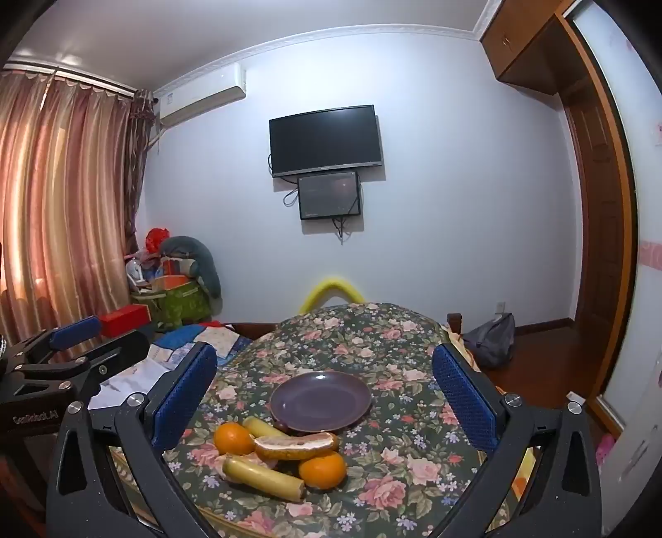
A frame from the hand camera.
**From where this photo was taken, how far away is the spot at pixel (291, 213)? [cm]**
172

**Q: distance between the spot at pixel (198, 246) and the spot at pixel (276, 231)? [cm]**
61

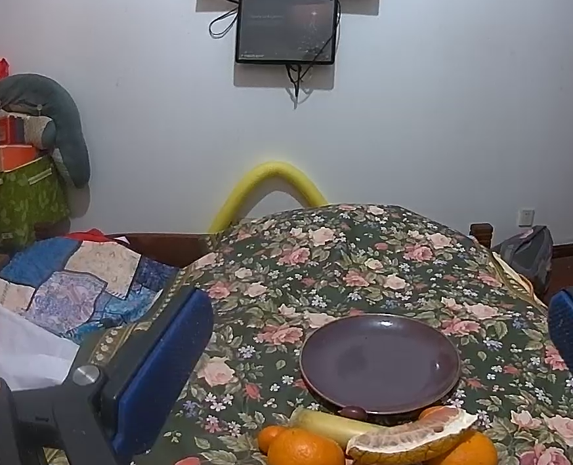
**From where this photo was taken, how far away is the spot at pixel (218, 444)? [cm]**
36

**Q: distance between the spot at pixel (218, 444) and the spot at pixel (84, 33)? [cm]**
177

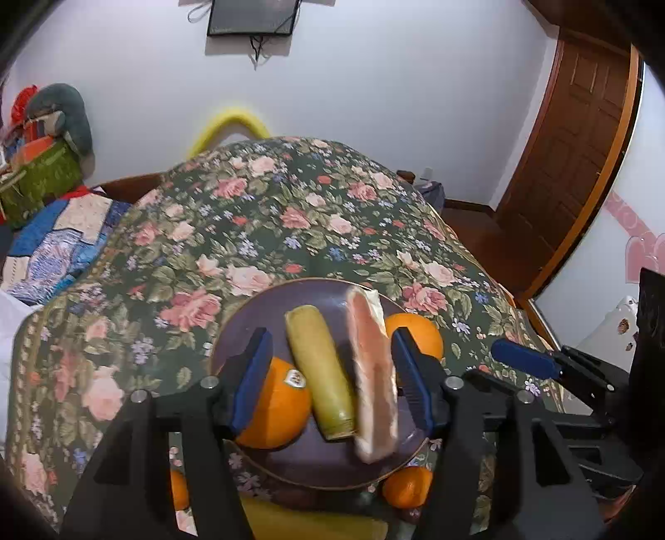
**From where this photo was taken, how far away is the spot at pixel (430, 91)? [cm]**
119

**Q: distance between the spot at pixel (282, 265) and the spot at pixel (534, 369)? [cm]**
28

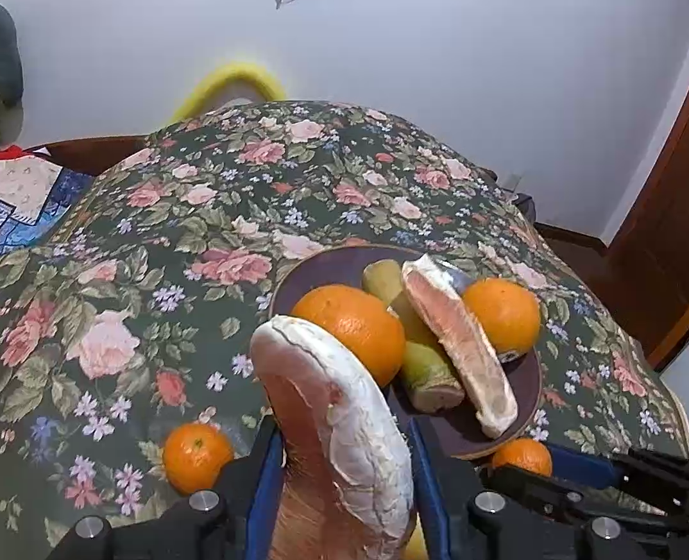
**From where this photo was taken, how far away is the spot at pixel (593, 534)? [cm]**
5

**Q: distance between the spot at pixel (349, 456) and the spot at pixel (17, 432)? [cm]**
18

